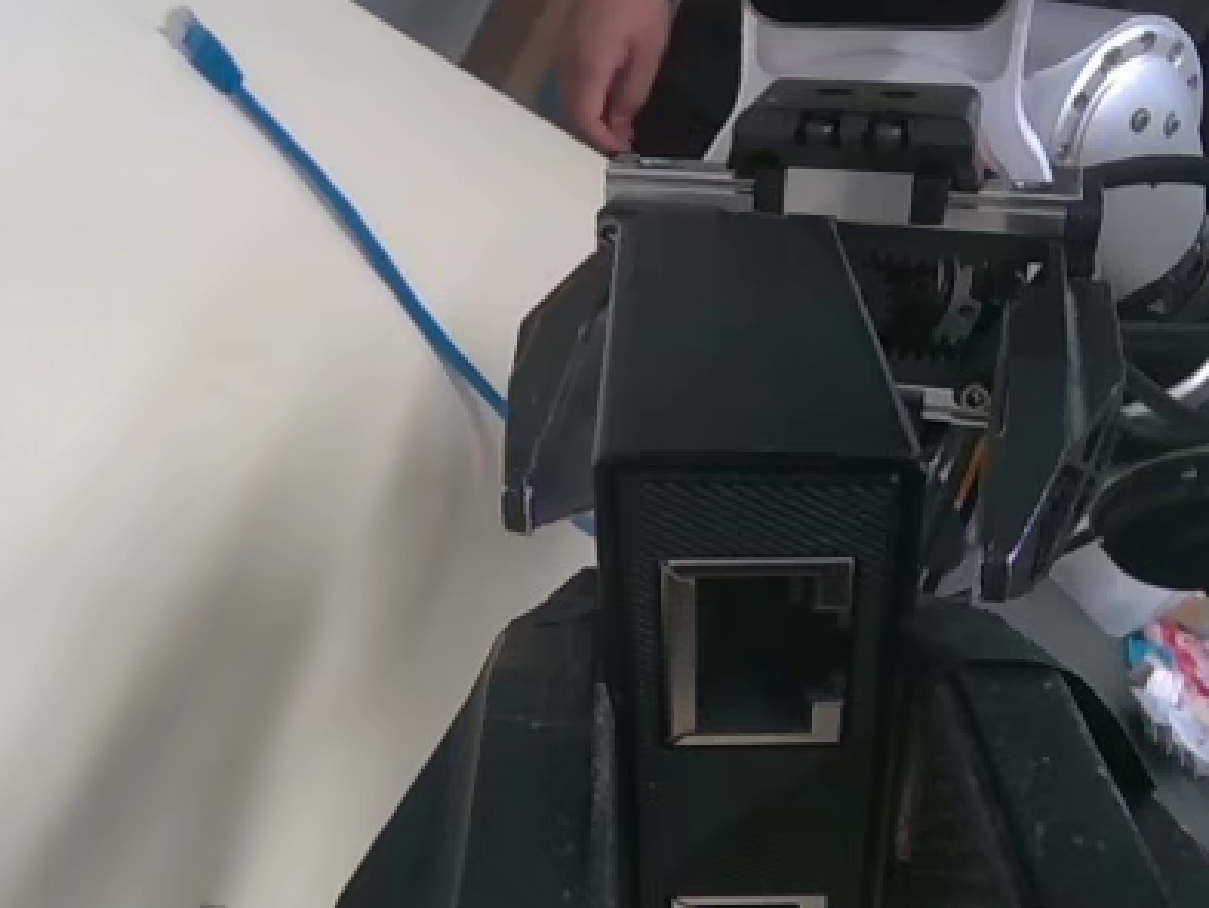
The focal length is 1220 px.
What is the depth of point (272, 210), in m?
0.389
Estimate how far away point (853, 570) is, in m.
0.077
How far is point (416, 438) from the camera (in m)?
0.338
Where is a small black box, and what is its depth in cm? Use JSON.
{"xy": [758, 457], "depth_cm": 7.4}
